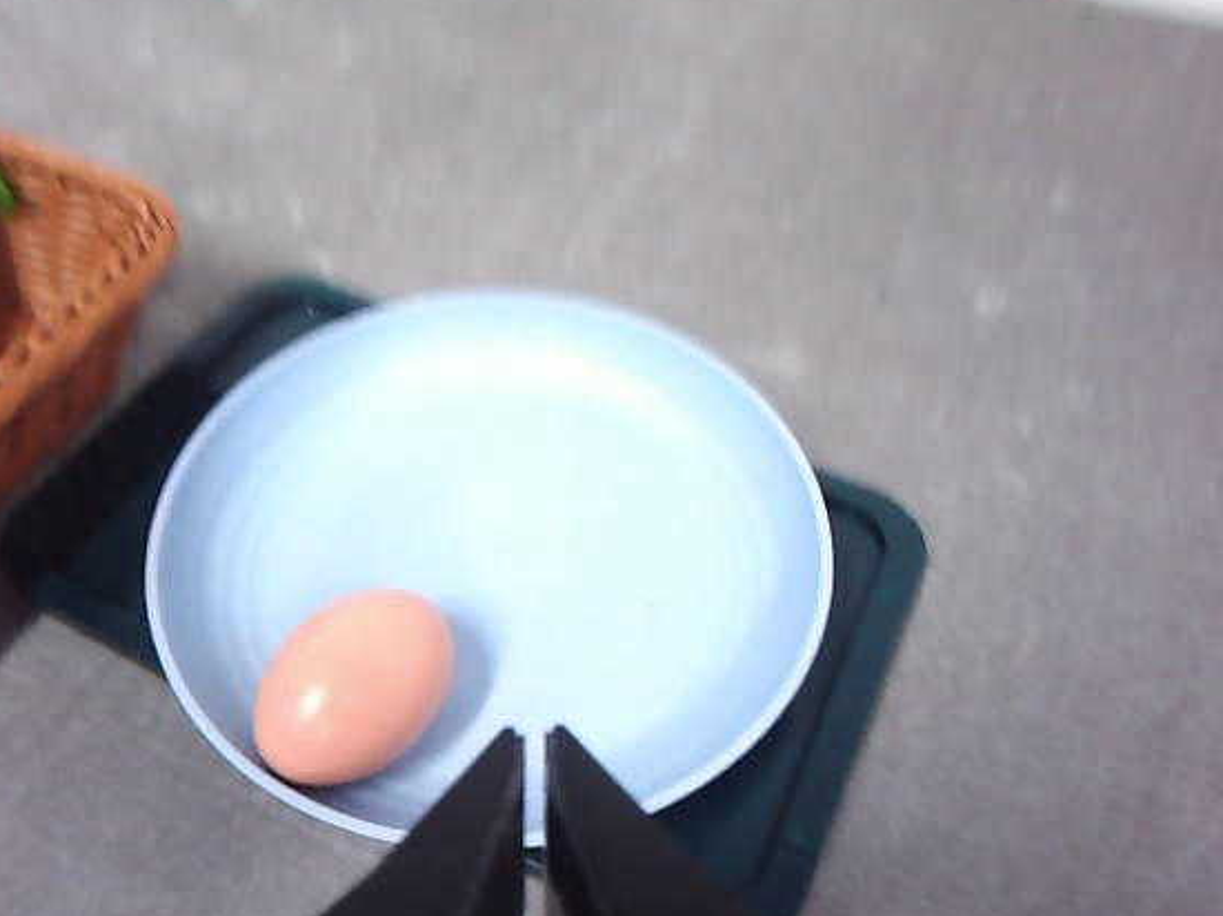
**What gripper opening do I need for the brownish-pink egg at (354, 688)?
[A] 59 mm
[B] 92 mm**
[A]

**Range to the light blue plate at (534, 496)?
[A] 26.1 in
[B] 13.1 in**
[B]

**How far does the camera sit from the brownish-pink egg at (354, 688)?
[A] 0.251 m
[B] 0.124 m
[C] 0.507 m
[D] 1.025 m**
[A]

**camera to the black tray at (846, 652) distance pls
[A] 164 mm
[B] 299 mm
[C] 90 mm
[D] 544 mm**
[B]

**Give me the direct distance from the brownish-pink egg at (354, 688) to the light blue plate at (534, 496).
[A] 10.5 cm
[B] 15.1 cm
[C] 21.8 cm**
[A]

